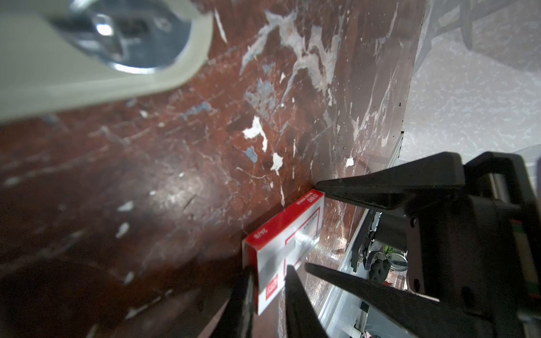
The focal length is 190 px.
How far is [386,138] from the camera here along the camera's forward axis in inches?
14.01

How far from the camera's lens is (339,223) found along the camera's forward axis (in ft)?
0.727

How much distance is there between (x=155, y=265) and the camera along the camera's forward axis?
0.060 metres

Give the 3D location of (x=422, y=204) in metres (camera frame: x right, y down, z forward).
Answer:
(0.104, 0.023, 0.128)

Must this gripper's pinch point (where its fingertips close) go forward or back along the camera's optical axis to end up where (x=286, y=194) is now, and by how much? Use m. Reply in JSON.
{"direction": "forward", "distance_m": 0.020}

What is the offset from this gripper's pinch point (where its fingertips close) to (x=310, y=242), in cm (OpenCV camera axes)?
(3.0, -0.2, 3.9)

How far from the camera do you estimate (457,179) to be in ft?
0.324

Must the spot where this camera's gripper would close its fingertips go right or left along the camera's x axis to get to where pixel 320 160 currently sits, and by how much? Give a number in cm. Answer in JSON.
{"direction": "right", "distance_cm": 3.9}

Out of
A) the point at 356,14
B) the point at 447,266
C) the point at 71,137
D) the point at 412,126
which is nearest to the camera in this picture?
the point at 71,137

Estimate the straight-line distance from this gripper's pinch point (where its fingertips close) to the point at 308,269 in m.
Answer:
0.035

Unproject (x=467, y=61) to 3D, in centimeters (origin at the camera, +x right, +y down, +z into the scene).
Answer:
(43.7, -21.9, 41.7)

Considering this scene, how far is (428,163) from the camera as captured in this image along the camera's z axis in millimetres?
108

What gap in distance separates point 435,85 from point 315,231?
0.554 metres

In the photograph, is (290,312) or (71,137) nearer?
(71,137)

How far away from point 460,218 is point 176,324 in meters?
0.143

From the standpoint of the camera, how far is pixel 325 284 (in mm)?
228

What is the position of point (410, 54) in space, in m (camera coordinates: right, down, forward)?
(0.267, -0.203, 0.360)

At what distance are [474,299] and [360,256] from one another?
10.77 inches

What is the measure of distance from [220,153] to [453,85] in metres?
0.616

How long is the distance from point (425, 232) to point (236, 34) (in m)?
0.160

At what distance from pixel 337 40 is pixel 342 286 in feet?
0.455

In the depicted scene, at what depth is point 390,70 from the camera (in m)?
0.257

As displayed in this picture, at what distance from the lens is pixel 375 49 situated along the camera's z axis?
188 mm

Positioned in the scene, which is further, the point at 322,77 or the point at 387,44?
the point at 387,44

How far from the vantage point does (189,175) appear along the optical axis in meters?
0.063

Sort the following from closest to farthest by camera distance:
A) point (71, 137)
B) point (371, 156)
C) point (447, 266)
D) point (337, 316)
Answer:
point (71, 137) < point (447, 266) < point (371, 156) < point (337, 316)

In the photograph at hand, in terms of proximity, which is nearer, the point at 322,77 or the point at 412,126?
the point at 322,77
